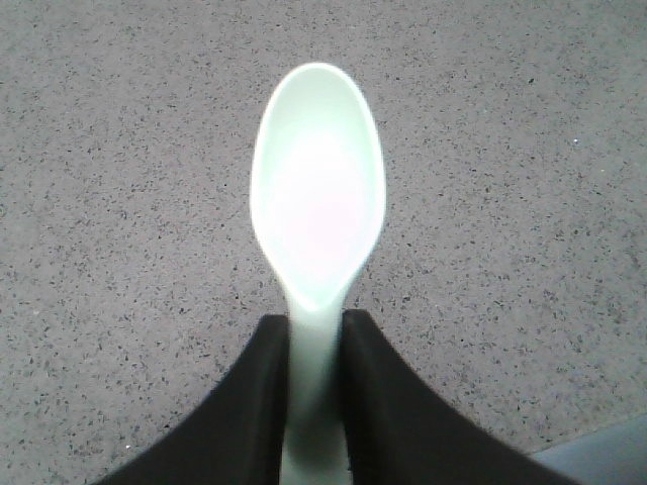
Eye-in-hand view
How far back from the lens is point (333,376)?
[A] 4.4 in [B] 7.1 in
A
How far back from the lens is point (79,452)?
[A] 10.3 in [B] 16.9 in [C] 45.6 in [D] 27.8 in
A
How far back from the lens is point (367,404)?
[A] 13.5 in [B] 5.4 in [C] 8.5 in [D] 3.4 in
D
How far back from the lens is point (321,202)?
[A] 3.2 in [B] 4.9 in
B
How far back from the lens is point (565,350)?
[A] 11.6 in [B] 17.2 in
A
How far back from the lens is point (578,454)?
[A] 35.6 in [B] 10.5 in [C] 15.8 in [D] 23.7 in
B
